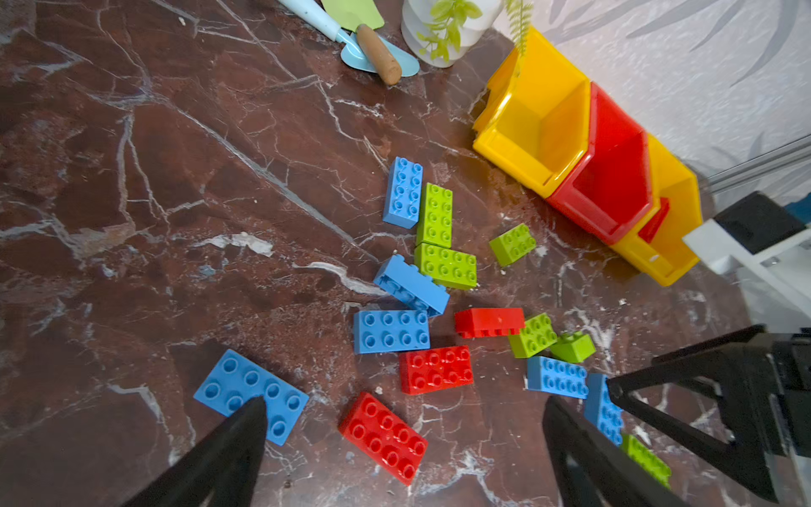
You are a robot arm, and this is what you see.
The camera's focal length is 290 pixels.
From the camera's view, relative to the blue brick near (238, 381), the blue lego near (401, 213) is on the right.
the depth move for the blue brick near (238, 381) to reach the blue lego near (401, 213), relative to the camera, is farther
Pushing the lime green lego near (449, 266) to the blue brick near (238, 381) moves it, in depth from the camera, closer
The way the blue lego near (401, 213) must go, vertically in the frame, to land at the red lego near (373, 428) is down.
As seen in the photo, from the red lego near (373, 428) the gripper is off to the right.
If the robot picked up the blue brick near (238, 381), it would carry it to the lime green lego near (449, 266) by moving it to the right in the frame.
